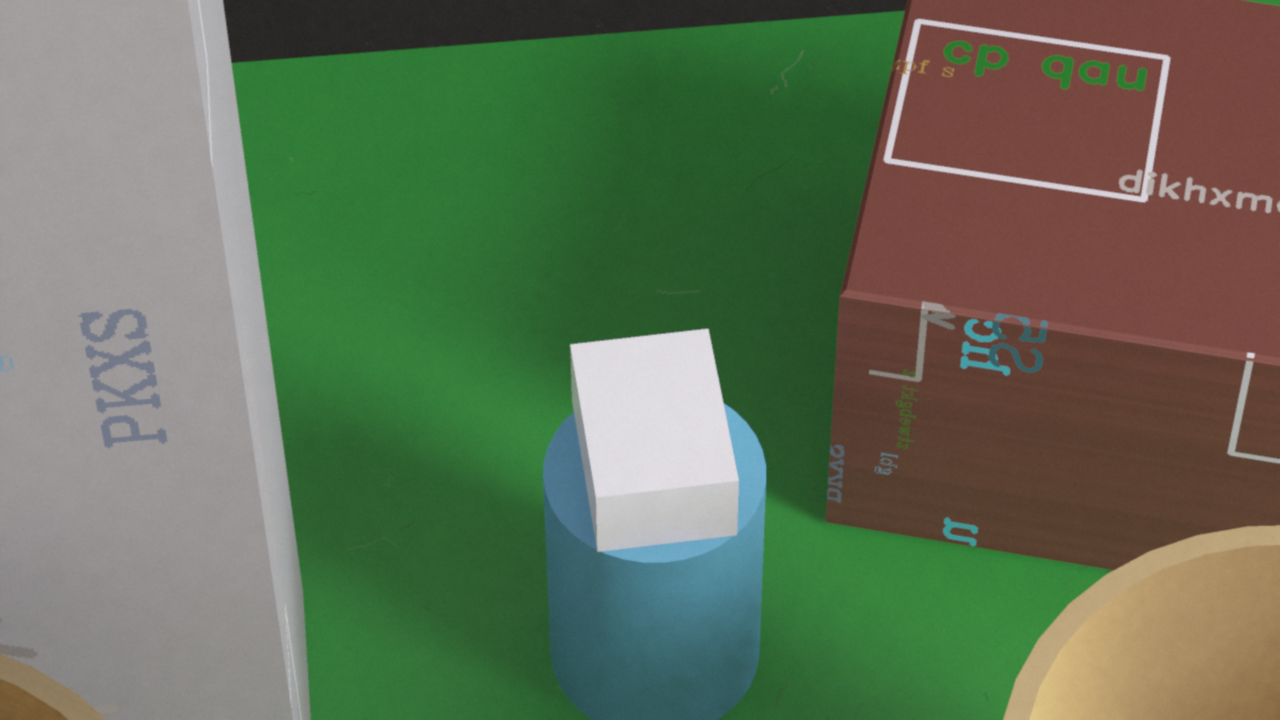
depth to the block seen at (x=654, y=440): 48.6 centimeters
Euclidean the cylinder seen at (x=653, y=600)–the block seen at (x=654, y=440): 2.4 centimeters
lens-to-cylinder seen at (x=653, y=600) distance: 49.5 centimeters
